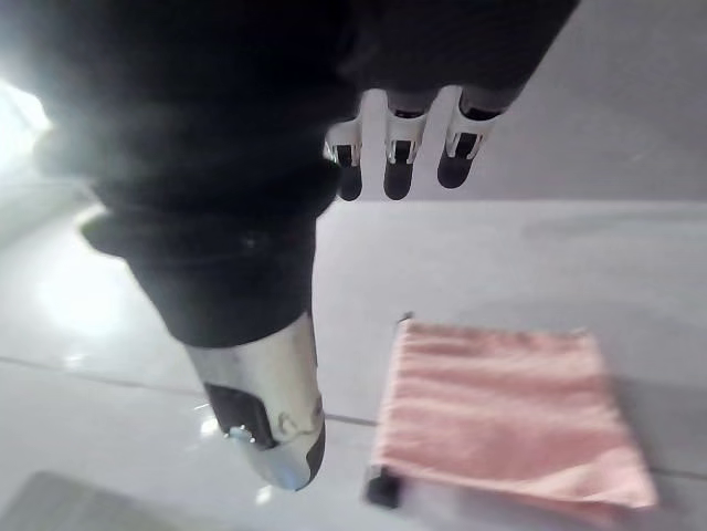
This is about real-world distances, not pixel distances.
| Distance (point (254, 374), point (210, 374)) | 0.4 inches |
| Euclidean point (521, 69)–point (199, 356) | 3.4 inches |
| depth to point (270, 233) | 2.4 inches |
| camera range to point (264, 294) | 2.6 inches |
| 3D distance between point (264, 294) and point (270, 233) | 0.5 inches |
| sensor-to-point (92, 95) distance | 1.7 inches |
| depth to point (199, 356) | 2.7 inches |
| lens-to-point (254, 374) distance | 2.7 inches |
